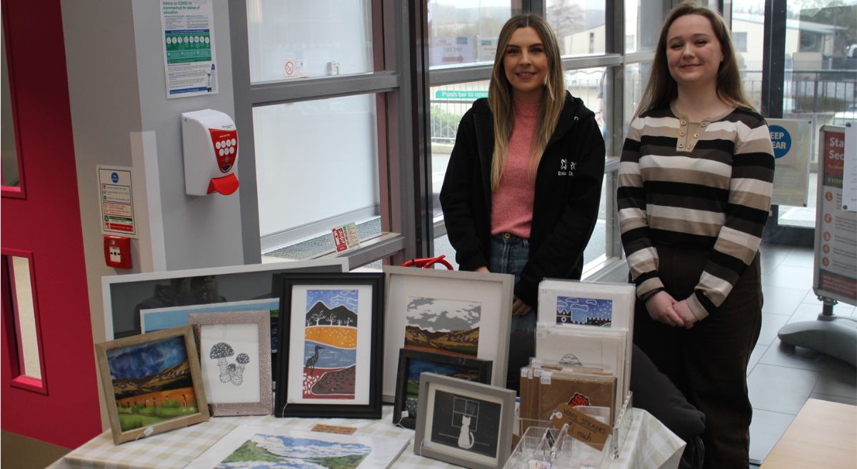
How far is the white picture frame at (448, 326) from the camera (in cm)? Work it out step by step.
Endpoints: (391, 266), (391, 402)
Real size ≈ 30.4 cm
Apparent size = 402 − 266 = 136 px
Focal length ≈ 850 px
Distance from the camera = focal length × real size / apparent size = 850 × 30.4 / 136 = 190.0 cm
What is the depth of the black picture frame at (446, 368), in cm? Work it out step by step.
Endpoints: (395, 383), (490, 383)
Real size ≈ 20.8 cm
Apparent size = 490 − 395 = 95 px
Distance from the camera = focal length × real size / apparent size = 850 × 20.8 / 95 = 186.1 cm
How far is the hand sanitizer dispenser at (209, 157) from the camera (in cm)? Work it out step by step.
Endpoints: (208, 108), (213, 193)
Real size ≈ 24.4 cm
Apparent size = √((213 − 208)² + (193 − 108)²) = 85 px
Distance from the camera = focal length × real size / apparent size = 850 × 24.4 / 85 = 244.0 cm
